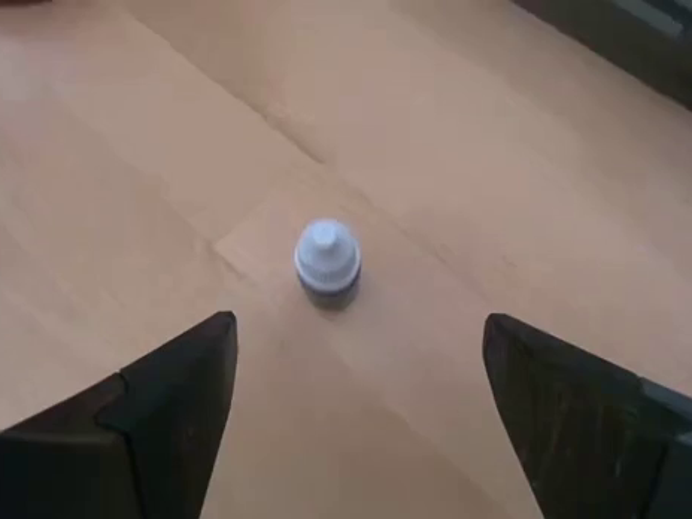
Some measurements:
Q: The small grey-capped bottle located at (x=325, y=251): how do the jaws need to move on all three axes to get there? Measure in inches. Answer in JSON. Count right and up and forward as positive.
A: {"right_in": -0.3, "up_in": 0.6, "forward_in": 0.9}
